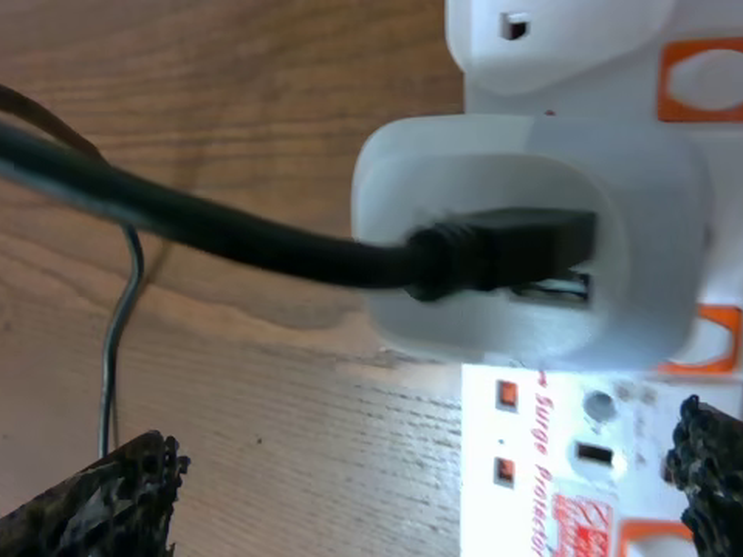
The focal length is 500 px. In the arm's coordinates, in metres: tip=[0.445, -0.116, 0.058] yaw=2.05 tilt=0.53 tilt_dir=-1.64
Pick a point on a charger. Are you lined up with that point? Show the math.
Charger: at (601, 317)
Spot straight below the gripper: (480, 383)
Error right in the picture ~ 0.032 m
Error up in the picture ~ 0.029 m
Picture right, in the arm's axes = (cos(yaw), sin(yaw)) = (cos(2.05), sin(2.05)) = (-0.461, 0.887)
Picture up, in the arm's axes = (-sin(yaw), cos(yaw)) = (-0.887, -0.461)
Move = error right * picture right + error up * picture up = 0.032 * (-0.461, 0.887) + 0.029 * (-0.887, -0.461) = (-0.040, 0.015) m
Target = tip + move = (0.445, -0.116) + (-0.040, 0.015) = (0.405, -0.101) m
Length of the move = sqrt((-0.040)**2 + 0.015**2) = 0.043 m
Lined up (within 0.02 m)? 0.043 >= 0.02, so no
